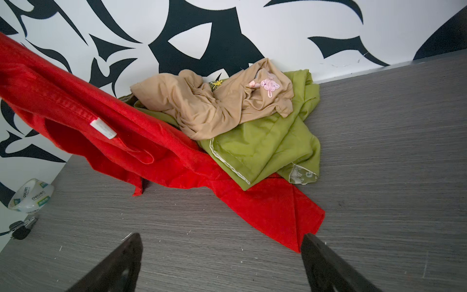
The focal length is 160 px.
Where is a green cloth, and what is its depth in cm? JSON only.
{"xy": [270, 145], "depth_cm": 26.2}
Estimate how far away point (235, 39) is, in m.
0.357
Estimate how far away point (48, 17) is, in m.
0.393
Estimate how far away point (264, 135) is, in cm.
27.1
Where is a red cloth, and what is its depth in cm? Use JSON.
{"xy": [57, 102], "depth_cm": 15.6}
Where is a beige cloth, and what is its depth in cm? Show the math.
Position in the image: (208, 113)
Edges: (154, 110), (292, 89)
Size in the image = sqrt((292 - 154)^2 + (110 - 89)^2) = 140 px
Physical size: about 25.4 cm
Depth = focal length * physical size / size in the image = 160 * 25.4 / 140 = 29.0 cm
